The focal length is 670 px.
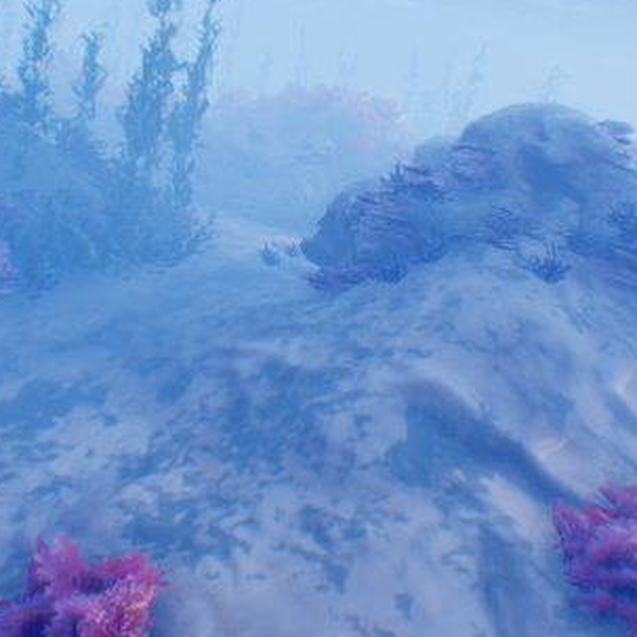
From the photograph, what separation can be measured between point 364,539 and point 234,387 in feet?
9.92

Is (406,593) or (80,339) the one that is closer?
(406,593)

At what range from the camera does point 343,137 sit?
23110mm

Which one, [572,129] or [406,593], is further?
[572,129]

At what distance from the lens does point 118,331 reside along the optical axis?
36.0 ft

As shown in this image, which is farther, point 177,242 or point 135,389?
point 177,242

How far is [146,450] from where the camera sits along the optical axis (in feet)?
27.0

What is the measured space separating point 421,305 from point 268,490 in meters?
3.49

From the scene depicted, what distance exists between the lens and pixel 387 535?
21.6 feet

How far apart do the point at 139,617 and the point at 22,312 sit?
713 centimetres

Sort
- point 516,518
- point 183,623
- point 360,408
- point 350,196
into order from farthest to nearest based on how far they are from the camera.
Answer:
1. point 350,196
2. point 360,408
3. point 516,518
4. point 183,623

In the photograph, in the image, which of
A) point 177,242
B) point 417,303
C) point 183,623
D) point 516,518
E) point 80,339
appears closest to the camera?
point 183,623

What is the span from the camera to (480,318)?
29.4 feet

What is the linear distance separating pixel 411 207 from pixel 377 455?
507 cm

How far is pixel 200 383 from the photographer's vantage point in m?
9.22

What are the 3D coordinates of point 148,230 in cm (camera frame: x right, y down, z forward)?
(-360, -192, 1403)

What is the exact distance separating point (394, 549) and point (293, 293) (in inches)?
240

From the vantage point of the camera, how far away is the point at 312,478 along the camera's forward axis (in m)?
7.24

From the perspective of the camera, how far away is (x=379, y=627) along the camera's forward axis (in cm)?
585

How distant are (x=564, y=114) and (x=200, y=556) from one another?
898 centimetres

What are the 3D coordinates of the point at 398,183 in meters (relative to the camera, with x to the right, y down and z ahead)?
(1.28, -2.21, 10.64)

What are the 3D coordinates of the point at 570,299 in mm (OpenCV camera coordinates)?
(3466, -316, 9378)

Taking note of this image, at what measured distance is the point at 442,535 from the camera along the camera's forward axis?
259 inches
